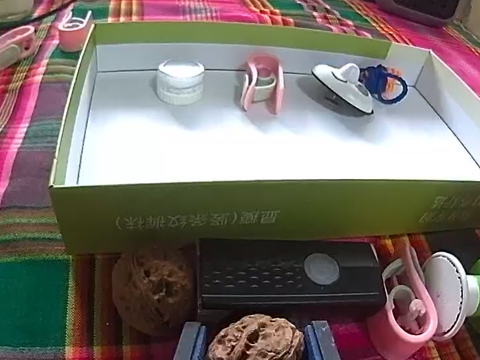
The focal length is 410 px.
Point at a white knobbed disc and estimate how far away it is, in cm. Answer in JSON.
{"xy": [343, 92], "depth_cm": 22.6}
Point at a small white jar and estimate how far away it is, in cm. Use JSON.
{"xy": [181, 82], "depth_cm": 20.9}
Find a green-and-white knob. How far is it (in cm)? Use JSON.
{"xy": [477, 294], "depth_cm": 13.6}
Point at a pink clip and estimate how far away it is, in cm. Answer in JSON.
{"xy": [404, 320], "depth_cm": 14.2}
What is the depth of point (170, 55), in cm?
23.4
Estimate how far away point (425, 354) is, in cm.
14.5
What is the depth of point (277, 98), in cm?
22.0
